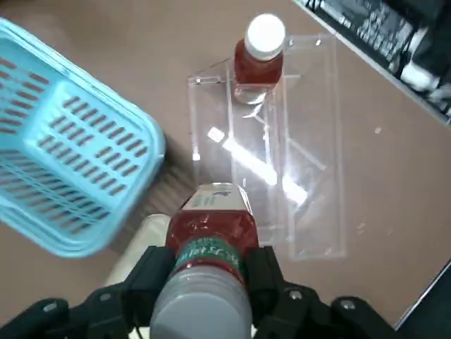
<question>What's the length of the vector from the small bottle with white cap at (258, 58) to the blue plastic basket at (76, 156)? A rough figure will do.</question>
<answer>43 cm</answer>
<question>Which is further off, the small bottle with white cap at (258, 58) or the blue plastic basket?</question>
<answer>The blue plastic basket</answer>
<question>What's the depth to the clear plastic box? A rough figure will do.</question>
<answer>55 cm</answer>
